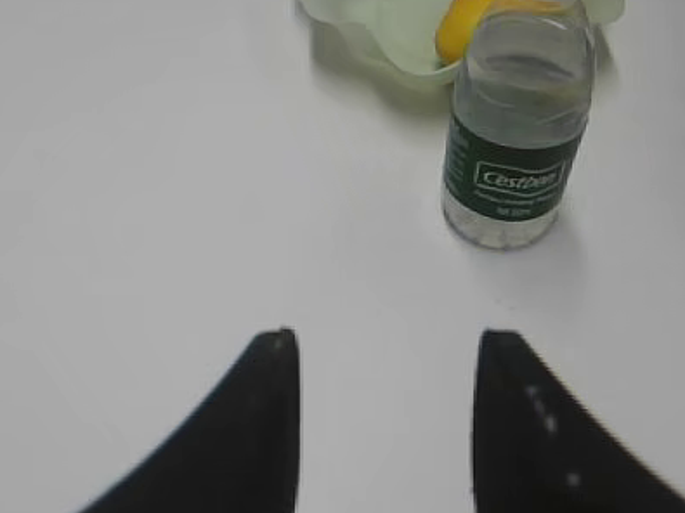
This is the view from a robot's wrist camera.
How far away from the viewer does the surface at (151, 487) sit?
About 8.2 centimeters.
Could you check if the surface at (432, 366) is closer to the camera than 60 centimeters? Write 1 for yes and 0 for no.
1
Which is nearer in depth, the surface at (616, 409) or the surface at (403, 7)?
The surface at (616, 409), by the look of it.
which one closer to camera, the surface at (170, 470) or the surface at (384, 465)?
Closer: the surface at (170, 470)
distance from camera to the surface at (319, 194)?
Estimated at 46.1 centimeters.
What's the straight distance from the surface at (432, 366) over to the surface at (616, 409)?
That's roughly 8.3 centimeters.
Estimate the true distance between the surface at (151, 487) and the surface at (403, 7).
They're about 52.8 centimeters apart.
